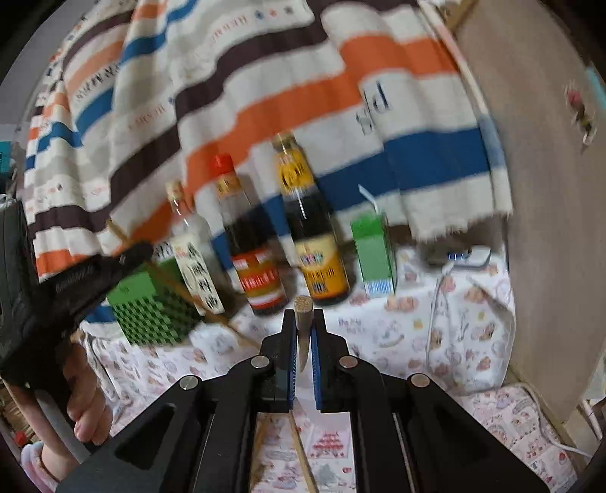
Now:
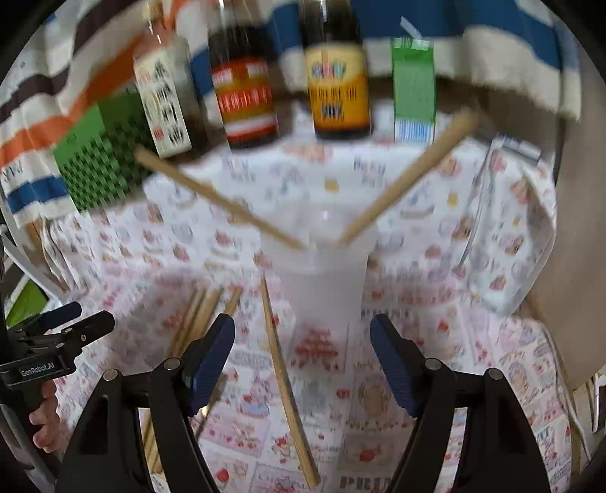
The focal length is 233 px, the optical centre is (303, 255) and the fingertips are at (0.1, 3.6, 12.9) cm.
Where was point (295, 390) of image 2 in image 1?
[314, 471]
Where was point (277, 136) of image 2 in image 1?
[285, 301]
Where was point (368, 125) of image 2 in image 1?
[346, 289]
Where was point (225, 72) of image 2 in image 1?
[242, 261]
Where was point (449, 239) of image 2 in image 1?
[424, 350]
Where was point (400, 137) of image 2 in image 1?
[369, 293]
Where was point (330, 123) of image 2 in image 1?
[319, 294]
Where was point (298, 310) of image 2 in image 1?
[314, 421]
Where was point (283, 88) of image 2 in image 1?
[284, 258]
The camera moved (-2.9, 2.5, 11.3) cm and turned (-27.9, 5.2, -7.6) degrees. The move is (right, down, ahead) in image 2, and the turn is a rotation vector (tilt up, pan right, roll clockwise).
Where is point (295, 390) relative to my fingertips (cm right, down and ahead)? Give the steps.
Match in image 1: (314, 471)
Lens distortion: too large to triangulate
Depth by eye ≈ 17.3 cm
Right of the camera ≈ -0.6 cm
Down from the camera ≈ 11.4 cm
Offset = (right, down, depth) - fingertips = (-0.6, 11.4, 17.3) - (0.1, 3.6, 12.9) = (-0.7, 7.8, 4.4) cm
Would the fingertips close on that exact spot? no
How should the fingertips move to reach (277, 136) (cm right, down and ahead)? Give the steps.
Match in image 1: (285, 301)
Lens distortion: too large to triangulate
Depth by eye ≈ 23.7 cm
Right of the camera ≈ -3.0 cm
Down from the camera ≈ -13.4 cm
Offset = (right, down, depth) - fingertips = (-3.0, -13.4, 23.7) - (0.1, 3.6, 12.9) = (-3.1, -17.0, 10.8) cm
Would the fingertips close on that exact spot? no
